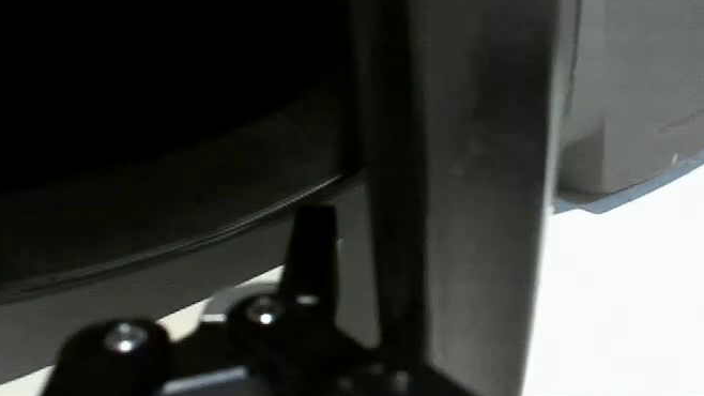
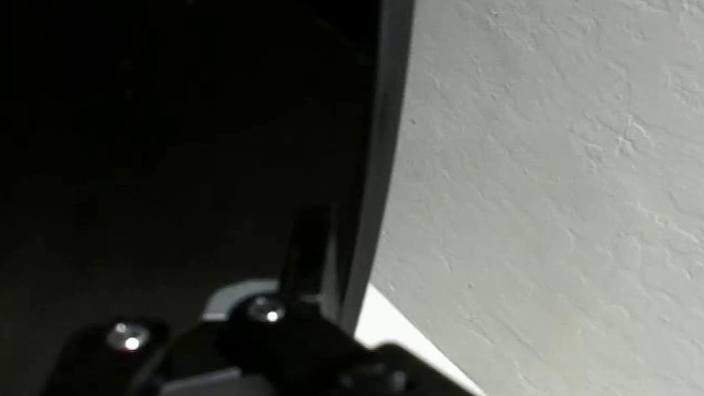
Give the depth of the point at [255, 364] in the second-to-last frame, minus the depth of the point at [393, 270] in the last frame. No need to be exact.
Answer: -0.51 metres
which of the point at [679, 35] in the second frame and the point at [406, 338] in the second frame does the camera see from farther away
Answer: the point at [406, 338] in the second frame
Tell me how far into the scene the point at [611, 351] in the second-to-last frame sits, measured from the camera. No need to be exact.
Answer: 0.39 metres
